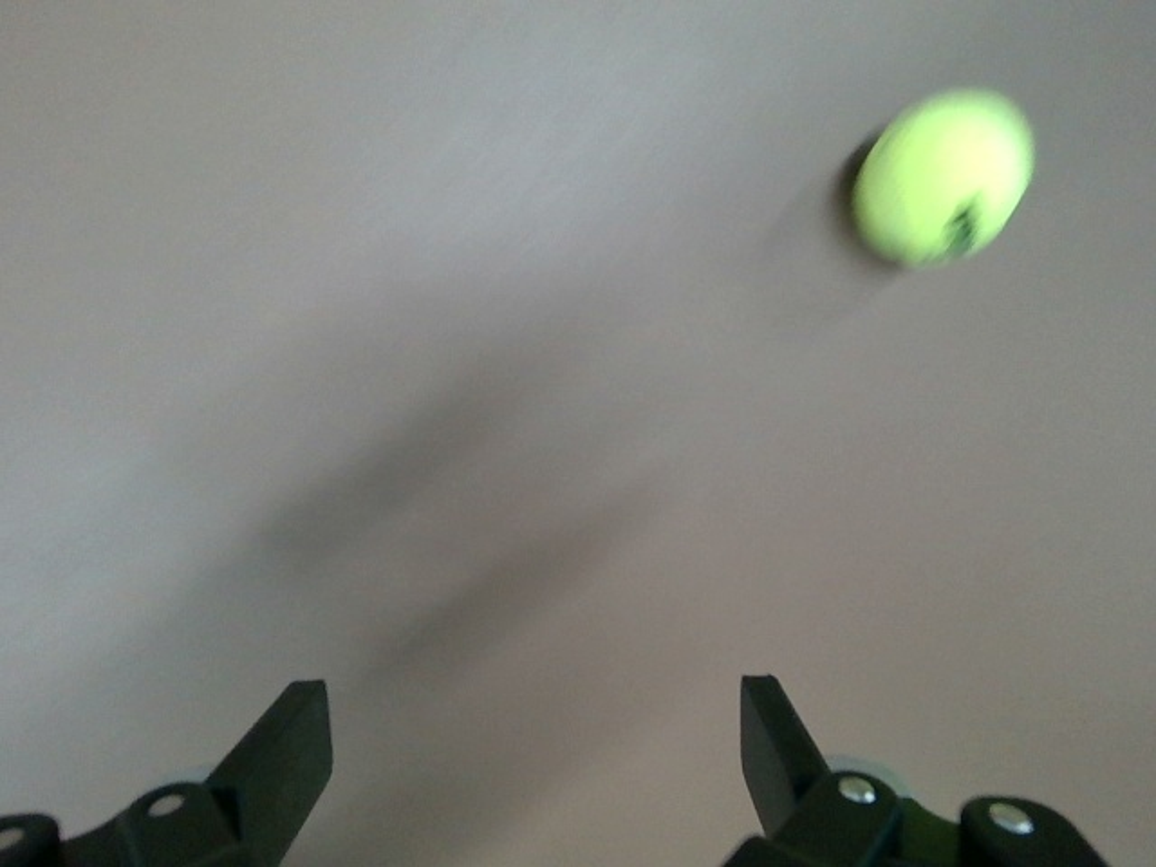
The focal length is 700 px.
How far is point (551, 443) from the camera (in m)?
0.354
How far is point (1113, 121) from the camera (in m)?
0.353
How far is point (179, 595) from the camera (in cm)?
34.7
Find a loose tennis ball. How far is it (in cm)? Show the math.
Pixel: (943, 177)
Edges: (880, 136), (1006, 220)
Span in the image = sqrt((1006 - 880)^2 + (220 - 136)^2) = 151 px
Physical span: about 6.6 cm
Distance = focal length * physical span / span in the image = 700 * 6.6 / 151 = 30.6 cm
